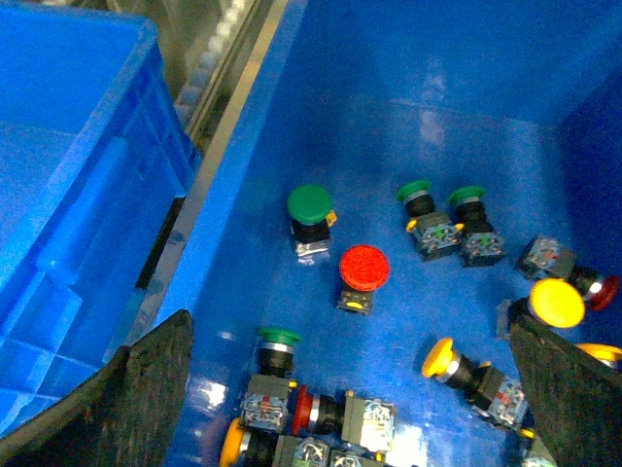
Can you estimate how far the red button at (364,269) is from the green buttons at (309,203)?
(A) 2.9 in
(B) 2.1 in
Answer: (A)
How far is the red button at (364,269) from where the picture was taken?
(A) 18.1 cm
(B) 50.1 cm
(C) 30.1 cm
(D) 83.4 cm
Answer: (C)
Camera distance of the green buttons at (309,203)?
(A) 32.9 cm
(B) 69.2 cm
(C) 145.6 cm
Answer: (A)
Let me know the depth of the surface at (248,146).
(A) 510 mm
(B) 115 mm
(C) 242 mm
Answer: (C)
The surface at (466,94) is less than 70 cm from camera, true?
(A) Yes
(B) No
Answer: (A)
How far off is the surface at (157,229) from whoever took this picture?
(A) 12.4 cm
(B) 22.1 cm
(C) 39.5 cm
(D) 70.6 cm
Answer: (C)
